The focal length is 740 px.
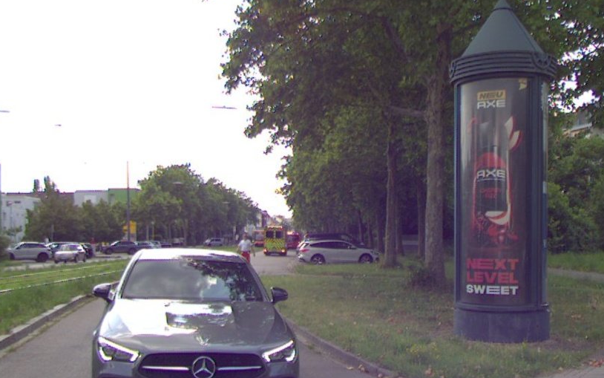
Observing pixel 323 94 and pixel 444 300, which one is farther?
pixel 323 94

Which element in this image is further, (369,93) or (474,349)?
(369,93)

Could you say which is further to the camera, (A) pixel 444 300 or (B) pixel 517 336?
(A) pixel 444 300

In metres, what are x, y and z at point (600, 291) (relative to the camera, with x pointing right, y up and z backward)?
(8.04, -2.65, -19.67)

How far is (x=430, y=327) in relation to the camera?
507 inches

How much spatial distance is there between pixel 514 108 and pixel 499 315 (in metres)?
3.09

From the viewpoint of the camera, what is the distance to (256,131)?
87.9 feet

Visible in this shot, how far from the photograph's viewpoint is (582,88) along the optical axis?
55.9ft

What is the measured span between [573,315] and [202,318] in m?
10.7

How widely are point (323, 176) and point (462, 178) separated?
1131 inches

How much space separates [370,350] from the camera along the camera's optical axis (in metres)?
9.62

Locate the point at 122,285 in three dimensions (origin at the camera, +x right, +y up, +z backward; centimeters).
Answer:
(-176, -91, -717)

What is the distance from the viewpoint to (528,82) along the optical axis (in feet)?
37.8

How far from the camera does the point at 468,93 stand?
38.9ft

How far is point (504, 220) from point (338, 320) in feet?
11.1

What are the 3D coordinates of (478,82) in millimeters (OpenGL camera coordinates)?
(2785, 1613, -11765)

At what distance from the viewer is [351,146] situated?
38.4 meters

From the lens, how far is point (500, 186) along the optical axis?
11.5m

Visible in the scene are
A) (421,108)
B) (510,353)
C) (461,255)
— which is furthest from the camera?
(421,108)

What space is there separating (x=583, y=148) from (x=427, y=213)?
56.3 meters

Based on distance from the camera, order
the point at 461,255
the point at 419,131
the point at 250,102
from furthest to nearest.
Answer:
the point at 419,131
the point at 250,102
the point at 461,255

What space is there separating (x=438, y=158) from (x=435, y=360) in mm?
10878

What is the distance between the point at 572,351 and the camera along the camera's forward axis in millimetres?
10187
